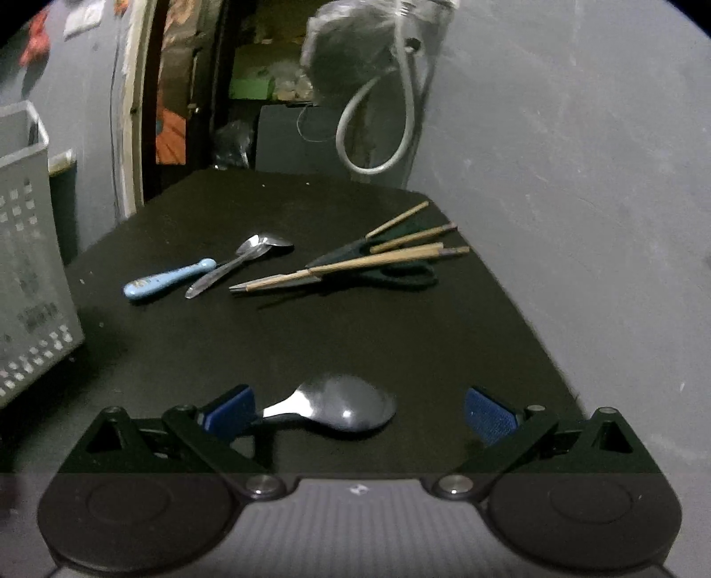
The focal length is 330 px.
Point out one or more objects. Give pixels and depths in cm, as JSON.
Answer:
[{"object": "large steel spoon", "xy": [345, 407], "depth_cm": 17.3}, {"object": "blue-handled utensil", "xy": [169, 280], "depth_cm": 24.4}, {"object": "black table", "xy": [311, 338], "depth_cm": 23.0}]

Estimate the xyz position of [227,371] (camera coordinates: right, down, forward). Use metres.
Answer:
(-0.082, 0.039, 0.191)

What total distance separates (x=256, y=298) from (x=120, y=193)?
940 millimetres

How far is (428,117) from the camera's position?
26.48 inches

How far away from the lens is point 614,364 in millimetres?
186

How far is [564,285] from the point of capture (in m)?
0.254

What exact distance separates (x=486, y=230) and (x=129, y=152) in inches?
39.65

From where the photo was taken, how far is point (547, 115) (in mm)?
264

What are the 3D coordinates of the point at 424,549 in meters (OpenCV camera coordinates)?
(0.009, 0.033, 0.036)

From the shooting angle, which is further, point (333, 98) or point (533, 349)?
point (333, 98)

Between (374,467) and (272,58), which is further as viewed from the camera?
(272,58)

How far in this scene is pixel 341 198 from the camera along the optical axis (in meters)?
0.516

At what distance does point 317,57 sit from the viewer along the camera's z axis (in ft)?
1.816

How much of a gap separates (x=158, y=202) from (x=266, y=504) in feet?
1.681

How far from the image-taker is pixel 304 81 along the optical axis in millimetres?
1700

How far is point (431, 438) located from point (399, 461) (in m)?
0.025

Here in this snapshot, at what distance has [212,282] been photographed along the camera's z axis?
260mm
